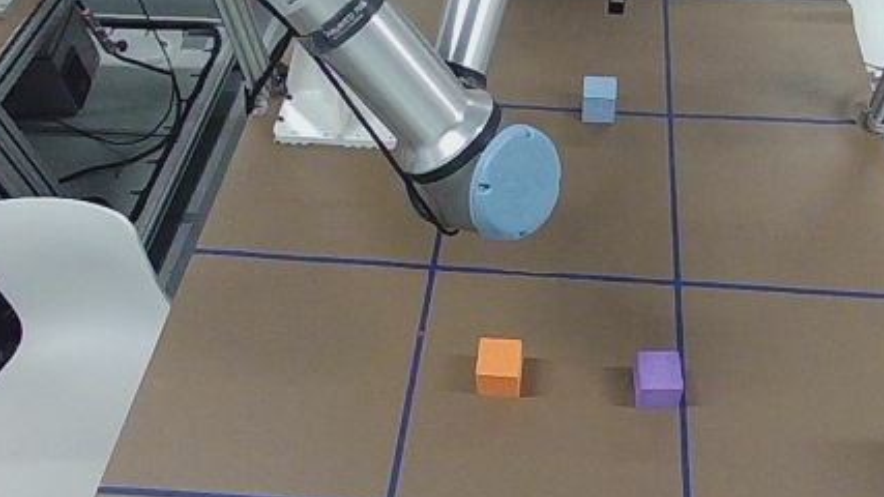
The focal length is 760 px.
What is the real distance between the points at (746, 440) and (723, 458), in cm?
4.6
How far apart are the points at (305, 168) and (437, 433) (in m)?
0.582
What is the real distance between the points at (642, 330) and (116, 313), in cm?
113.0
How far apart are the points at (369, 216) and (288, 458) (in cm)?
44.2
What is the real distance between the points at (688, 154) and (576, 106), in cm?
23.0
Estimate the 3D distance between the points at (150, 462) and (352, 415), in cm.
28.0
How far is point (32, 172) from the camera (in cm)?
171.9
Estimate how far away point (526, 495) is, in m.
1.028
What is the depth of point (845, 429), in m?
1.085
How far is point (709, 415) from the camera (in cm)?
109.6
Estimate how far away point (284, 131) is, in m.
1.406
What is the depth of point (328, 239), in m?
1.278
